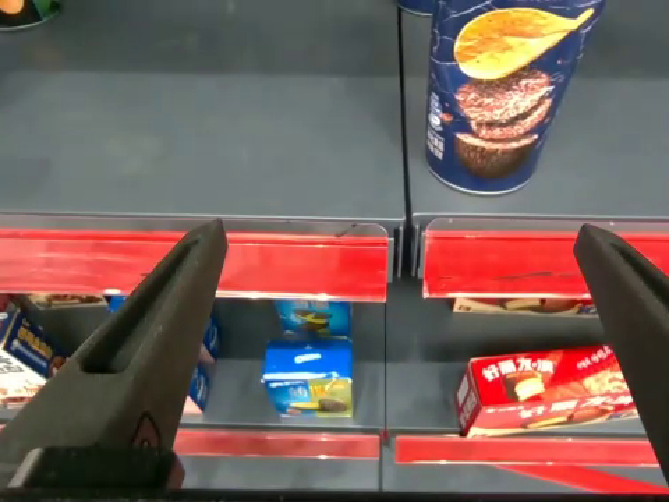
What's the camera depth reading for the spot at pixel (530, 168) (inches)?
9.8 inches
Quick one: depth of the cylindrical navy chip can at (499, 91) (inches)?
8.3 inches
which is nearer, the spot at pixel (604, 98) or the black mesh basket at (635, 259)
I don't see the black mesh basket anywhere in the frame.
